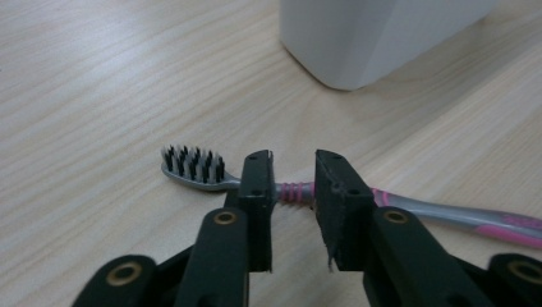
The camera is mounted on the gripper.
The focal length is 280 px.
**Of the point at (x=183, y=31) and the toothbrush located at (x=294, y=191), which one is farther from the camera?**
The point at (x=183, y=31) is further.

